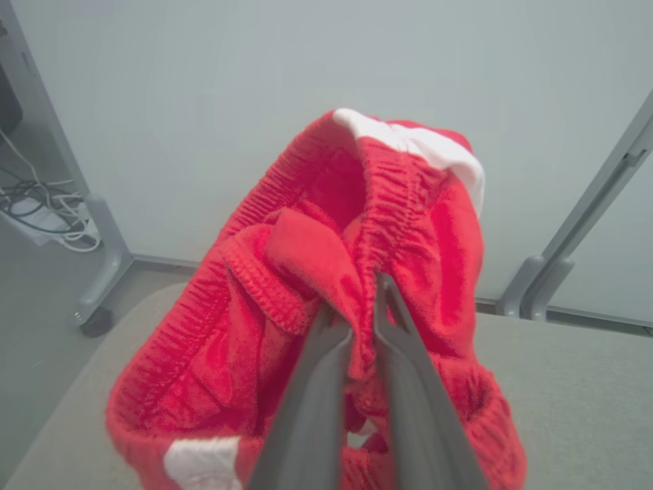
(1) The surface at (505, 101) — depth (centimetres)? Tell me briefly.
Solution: The depth of the surface at (505, 101) is 49.1 centimetres.
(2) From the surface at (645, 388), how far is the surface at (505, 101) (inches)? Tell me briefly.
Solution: The surface at (645, 388) and the surface at (505, 101) are 16.8 inches apart.
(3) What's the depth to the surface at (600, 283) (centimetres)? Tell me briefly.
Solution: The surface at (600, 283) lies at roughly 73.1 centimetres from the camera.
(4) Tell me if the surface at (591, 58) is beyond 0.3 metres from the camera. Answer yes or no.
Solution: Yes.
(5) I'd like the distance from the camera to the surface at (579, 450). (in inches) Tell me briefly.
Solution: Measured from the camera, the surface at (579, 450) is 10.8 inches away.
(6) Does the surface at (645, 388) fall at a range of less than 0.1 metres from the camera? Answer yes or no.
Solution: No.
